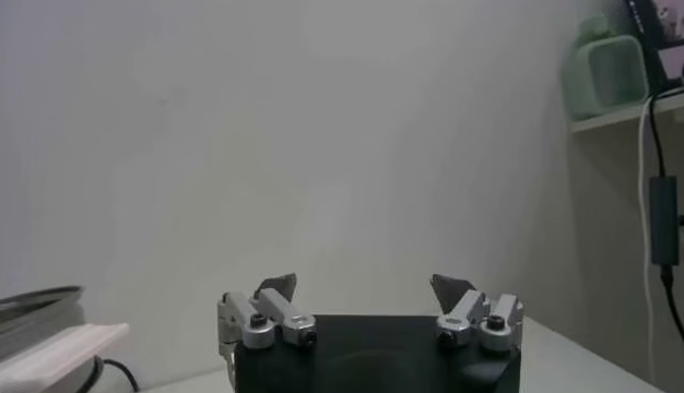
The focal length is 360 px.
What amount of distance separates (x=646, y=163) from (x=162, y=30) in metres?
0.830

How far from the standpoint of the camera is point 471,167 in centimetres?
69.4

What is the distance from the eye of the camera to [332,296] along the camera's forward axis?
65.2 cm

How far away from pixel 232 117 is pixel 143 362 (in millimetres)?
442

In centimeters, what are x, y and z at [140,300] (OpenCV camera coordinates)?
(-33.9, 17.6, 60.4)

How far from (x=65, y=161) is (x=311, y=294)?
46.7cm

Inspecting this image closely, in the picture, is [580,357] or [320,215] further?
[320,215]

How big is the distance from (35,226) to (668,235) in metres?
0.973

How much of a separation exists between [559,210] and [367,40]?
1.691ft

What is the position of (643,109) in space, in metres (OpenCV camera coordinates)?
(0.461, -0.133, 0.534)

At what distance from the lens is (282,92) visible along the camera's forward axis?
2.079 feet

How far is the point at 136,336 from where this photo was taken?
60.3 centimetres

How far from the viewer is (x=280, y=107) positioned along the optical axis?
0.633 meters

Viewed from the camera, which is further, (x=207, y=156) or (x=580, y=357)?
(x=207, y=156)

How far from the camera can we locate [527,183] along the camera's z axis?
0.713 m

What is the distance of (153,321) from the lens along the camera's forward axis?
23.87 inches

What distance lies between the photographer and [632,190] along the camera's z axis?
746mm

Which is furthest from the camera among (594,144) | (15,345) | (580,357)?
(594,144)

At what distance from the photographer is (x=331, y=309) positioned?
0.652m

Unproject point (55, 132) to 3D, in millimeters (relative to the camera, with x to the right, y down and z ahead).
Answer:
(-466, -104, 584)

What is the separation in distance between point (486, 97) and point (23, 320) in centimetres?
72.7

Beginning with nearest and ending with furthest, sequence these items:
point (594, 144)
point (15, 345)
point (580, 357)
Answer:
point (15, 345) < point (580, 357) < point (594, 144)

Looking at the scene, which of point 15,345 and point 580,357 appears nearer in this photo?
point 15,345
